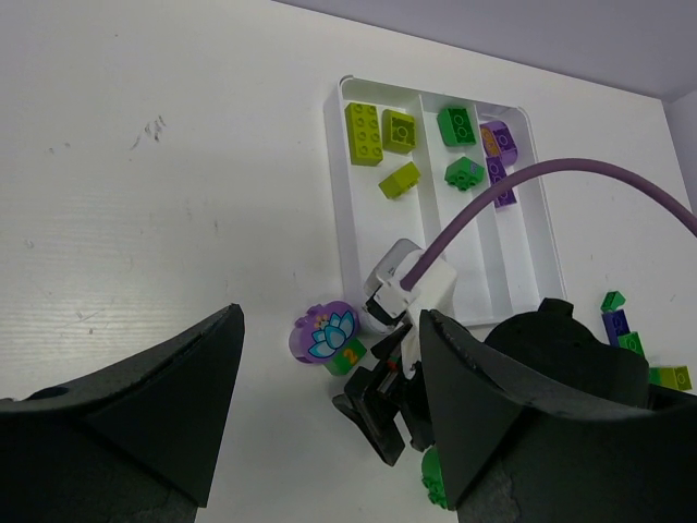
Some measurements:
If this photo were rotated 90 degrees counterclockwise, would the yellow-green brick at [362, 114] end up below or above the purple brick at [615, 320]?

below

If the arm must approach the purple brick at [615, 320] from the side without crossing over the yellow-green brick at [362, 114] in the image, should it come from the right or left?

right

